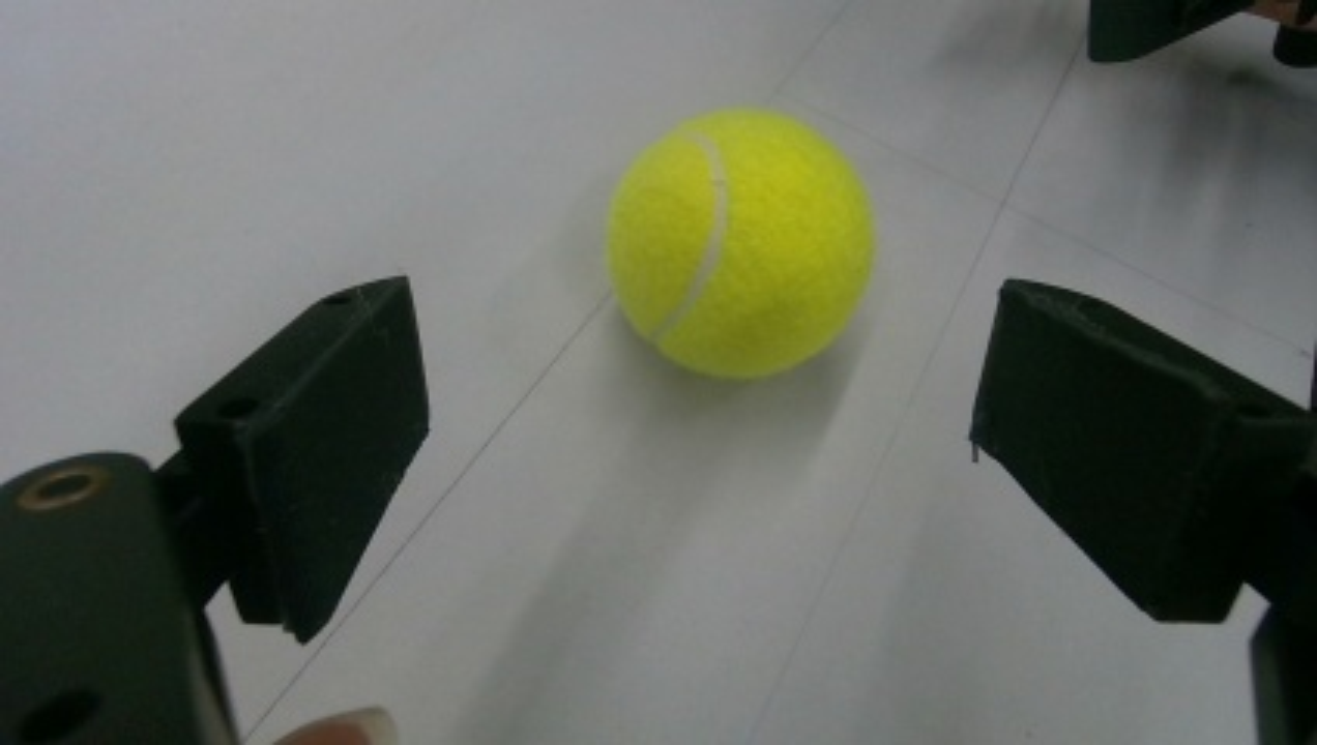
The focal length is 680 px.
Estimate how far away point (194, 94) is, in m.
0.223
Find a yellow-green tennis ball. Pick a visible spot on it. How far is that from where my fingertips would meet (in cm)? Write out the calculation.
Where the fingertips would meet: pixel (688, 343), depth ≈ 10.8 cm
Yellow-green tennis ball: pixel (737, 221), depth ≈ 14.3 cm
Forward = object depth − fingertip depth = 14.3 − 10.8 = 3.5 cm
Right of the fingertips ≈ 1.2 cm
Down from the fingertips ≈ -2.7 cm
Straight-line distance = √(forward² + right² + down²) = √(3.5² + 1.2² + (-2.7)²) = 4.6 cm
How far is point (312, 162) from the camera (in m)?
0.214
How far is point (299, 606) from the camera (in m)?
0.072
